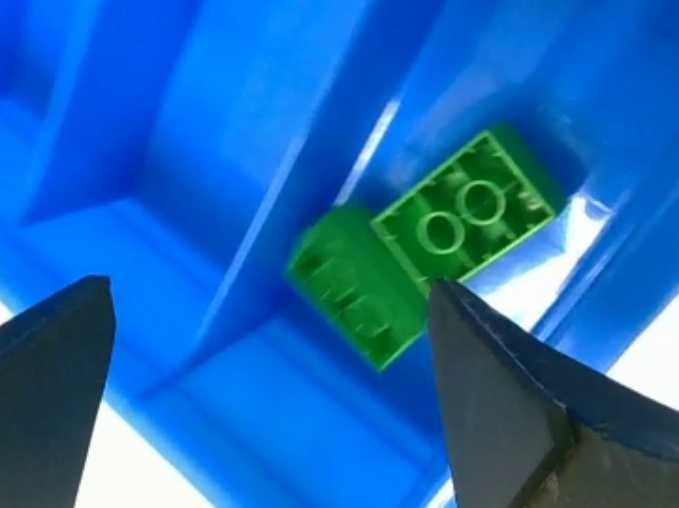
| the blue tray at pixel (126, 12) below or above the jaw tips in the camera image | above |
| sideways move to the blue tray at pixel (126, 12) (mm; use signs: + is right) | -51 |
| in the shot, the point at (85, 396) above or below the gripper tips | below |
